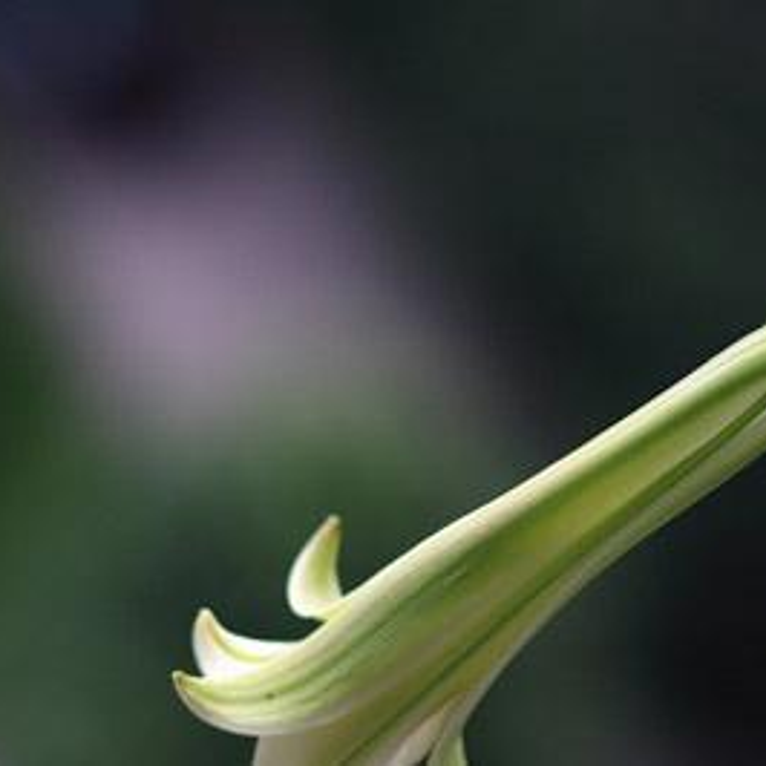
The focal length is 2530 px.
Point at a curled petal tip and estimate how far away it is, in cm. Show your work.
Position in the image: (318, 574)
Opposite edges: (306, 617), (329, 516)
Span in the image = √((329 − 306)² + (617 − 516)²) = 104 px
Real span ≈ 2.3 cm
Depth = focal length × real span / span in the image = 2530 × 2.3 / 104 = 56.0 cm
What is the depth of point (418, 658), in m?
0.517
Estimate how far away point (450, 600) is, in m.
0.516
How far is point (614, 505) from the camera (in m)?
0.528
